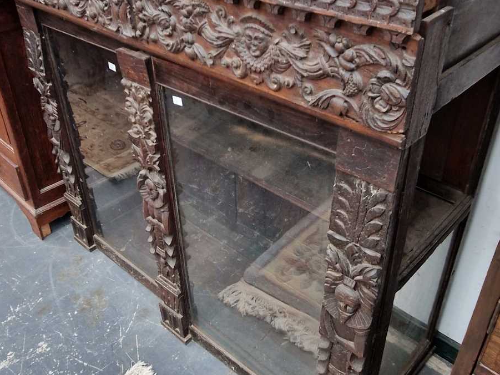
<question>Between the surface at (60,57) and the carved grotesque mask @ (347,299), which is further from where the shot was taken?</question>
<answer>That would be the surface at (60,57).</answer>
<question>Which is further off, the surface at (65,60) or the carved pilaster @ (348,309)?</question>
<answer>That's the surface at (65,60).</answer>
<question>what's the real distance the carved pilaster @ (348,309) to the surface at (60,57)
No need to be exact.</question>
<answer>Around 4 feet.</answer>
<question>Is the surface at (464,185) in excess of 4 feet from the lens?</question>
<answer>Yes</answer>
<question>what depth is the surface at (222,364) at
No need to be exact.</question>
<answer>Depth: 7 feet.</answer>
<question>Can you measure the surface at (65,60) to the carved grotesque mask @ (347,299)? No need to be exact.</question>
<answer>Roughly 4 feet.</answer>
